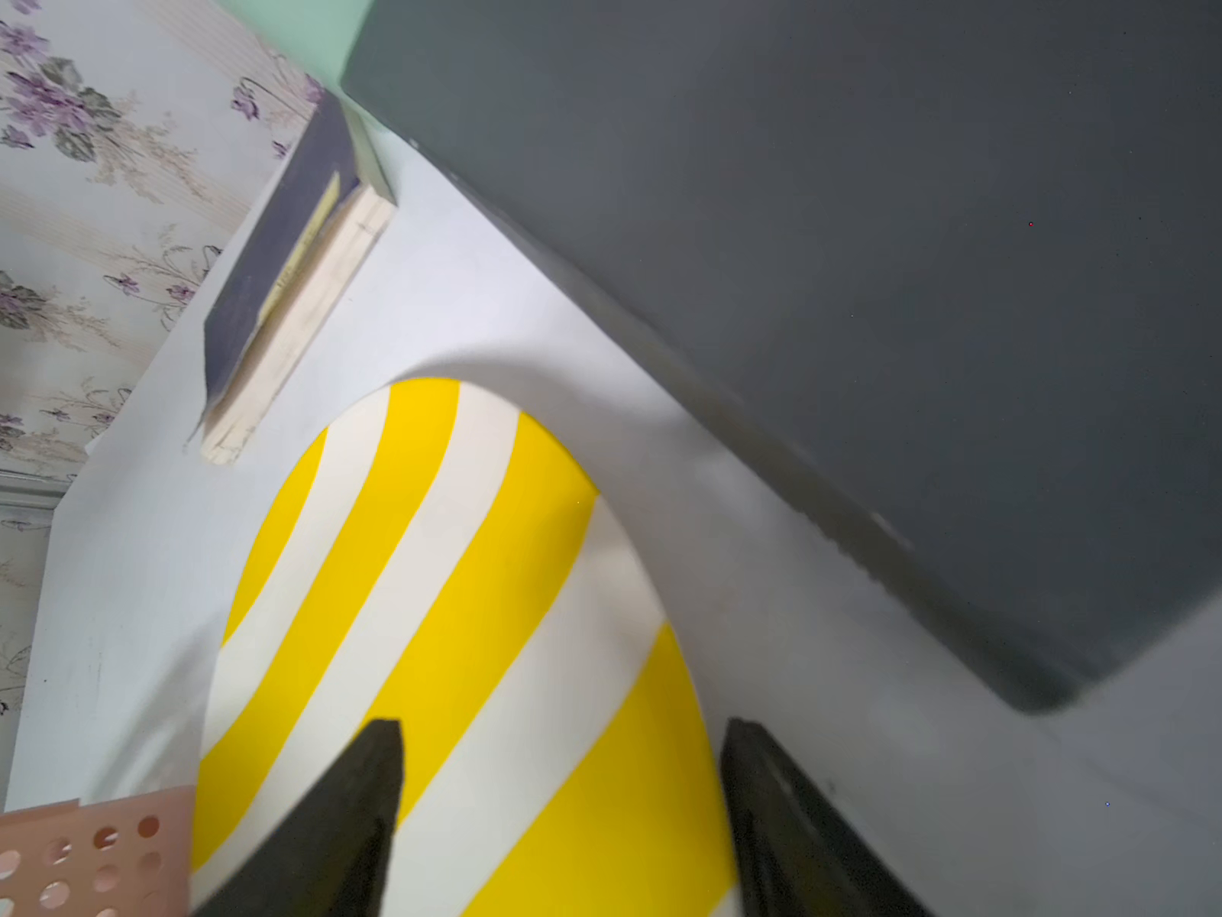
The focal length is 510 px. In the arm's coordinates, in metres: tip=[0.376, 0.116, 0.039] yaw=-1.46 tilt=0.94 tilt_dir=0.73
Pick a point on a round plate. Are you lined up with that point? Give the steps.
Round plate: at (450, 620)
Going straight down, the gripper lands at: (623, 726)
Error right in the image ≈ -0.062 m
Error up in the image ≈ 0.019 m
Image right, in the arm's axes = (cos(yaw), sin(yaw)) = (cos(-1.46), sin(-1.46)) = (0.111, -0.994)
Image up, in the arm's axes = (-sin(yaw), cos(yaw)) = (0.994, 0.111)
Move = error right * image right + error up * image up = -0.062 * (0.111, -0.994) + 0.019 * (0.994, 0.111) = (0.012, 0.064) m
Goal = tip + move = (0.376, 0.116) + (0.012, 0.064) = (0.388, 0.180) m
Length of the move = sqrt(0.012^2 + 0.064^2) = 0.065 m
Lined up (within 0.02 m)? 0.065 >= 0.02, so no
